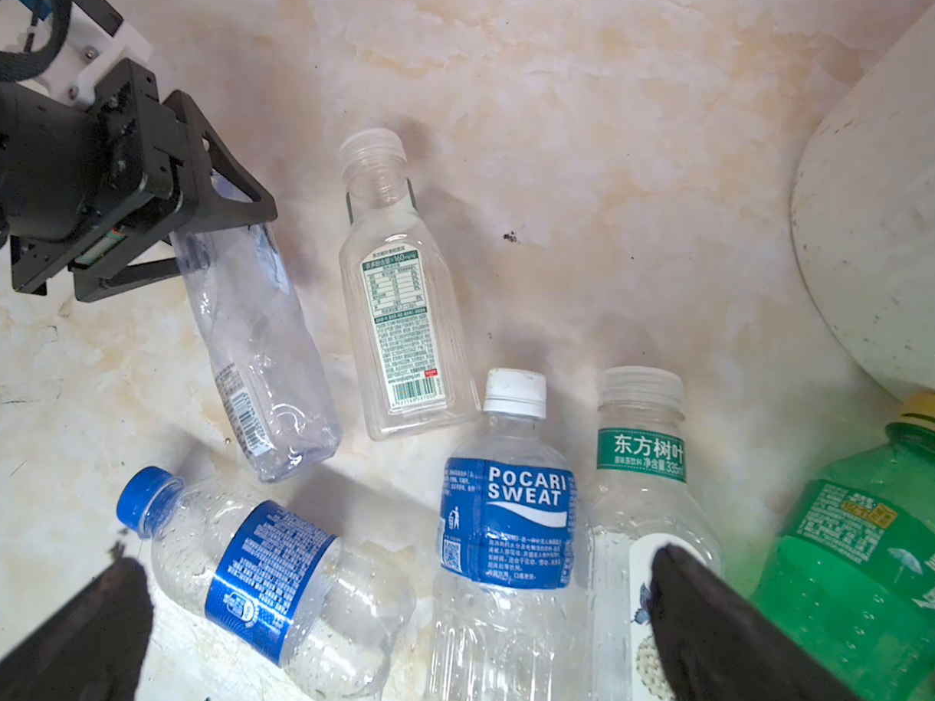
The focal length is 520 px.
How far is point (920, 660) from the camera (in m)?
0.200
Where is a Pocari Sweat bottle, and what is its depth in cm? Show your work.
Pixel: (508, 611)
Opposite edges: (441, 564), (571, 577)
Size in pixels = √((571 - 441)² + (577 - 564)²) = 131 px
True size ≈ 5.6 cm
Depth = focal length · true size / size in pixels = 520 · 5.6 / 131 = 22.2 cm
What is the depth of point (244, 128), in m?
0.363
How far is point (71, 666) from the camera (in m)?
0.073
